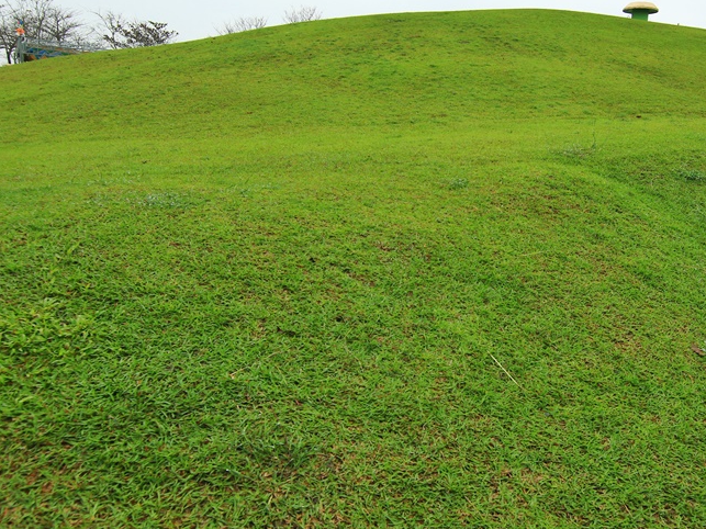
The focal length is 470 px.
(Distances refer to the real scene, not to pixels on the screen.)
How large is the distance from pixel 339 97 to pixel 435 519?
11.2 meters

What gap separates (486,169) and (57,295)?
13.7 ft

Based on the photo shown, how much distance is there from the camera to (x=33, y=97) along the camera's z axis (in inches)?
550

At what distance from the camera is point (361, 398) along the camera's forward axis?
2.45m

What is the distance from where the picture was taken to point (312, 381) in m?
2.53

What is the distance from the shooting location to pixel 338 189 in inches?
191

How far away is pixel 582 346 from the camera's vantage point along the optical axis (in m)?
2.80

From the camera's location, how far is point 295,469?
84.4 inches

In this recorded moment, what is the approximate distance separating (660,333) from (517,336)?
1012 millimetres

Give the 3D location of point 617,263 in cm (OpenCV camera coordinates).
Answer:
(214, 0, 355)

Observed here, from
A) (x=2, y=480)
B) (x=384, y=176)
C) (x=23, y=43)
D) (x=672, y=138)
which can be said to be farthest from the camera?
(x=23, y=43)

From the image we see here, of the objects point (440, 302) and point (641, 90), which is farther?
point (641, 90)

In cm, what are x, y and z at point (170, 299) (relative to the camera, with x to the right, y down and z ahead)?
(-102, 19, 298)

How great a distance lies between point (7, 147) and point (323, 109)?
19.2 feet

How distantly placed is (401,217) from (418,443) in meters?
2.28

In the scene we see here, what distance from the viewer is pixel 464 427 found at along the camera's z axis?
233cm

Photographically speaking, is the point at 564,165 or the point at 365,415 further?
the point at 564,165

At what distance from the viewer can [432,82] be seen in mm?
12378

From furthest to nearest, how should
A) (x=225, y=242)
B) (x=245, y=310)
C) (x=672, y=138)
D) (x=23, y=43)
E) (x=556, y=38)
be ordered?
1. (x=23, y=43)
2. (x=556, y=38)
3. (x=672, y=138)
4. (x=225, y=242)
5. (x=245, y=310)

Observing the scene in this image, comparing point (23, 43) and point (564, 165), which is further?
point (23, 43)

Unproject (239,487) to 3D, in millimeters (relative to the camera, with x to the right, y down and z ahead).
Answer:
(-426, 881, 2069)

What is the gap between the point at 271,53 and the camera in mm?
15842

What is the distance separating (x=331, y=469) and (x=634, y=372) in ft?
5.94
